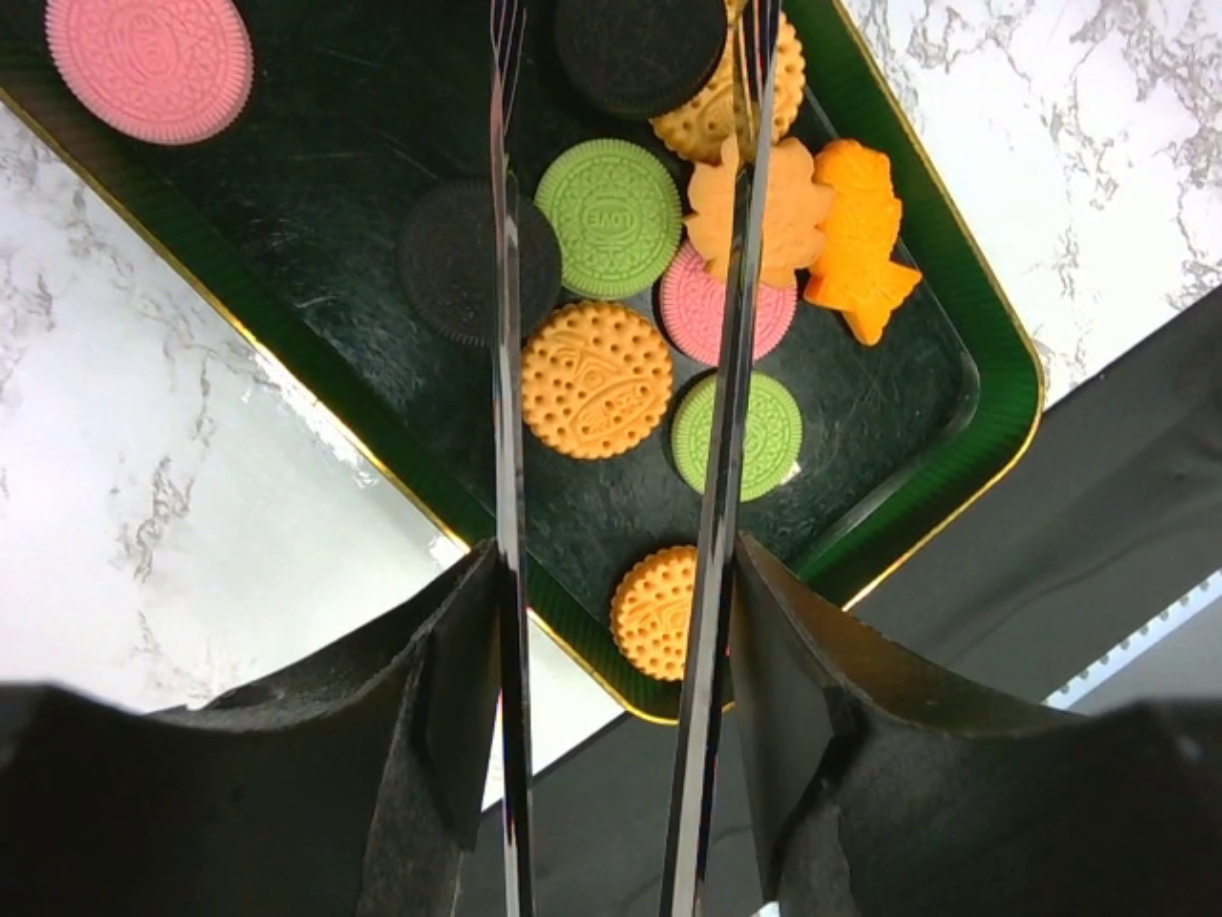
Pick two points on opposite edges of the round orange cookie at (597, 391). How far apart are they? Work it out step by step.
Actual size ~ 4.7 cm
Edges: (597, 302), (597, 457)
Size in the image = 457 - 302 = 155 px
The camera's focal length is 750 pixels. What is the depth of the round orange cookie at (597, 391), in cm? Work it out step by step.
Depth = focal length * actual size / size in the image = 750 * 4.7 / 155 = 22.7 cm
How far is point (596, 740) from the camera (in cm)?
27.8
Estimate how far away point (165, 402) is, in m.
0.22
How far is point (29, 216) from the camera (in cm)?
19.7
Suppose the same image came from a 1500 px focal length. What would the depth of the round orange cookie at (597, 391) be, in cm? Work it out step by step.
Depth = focal length * actual size / size in the image = 1500 * 4.7 / 155 = 45.5 cm
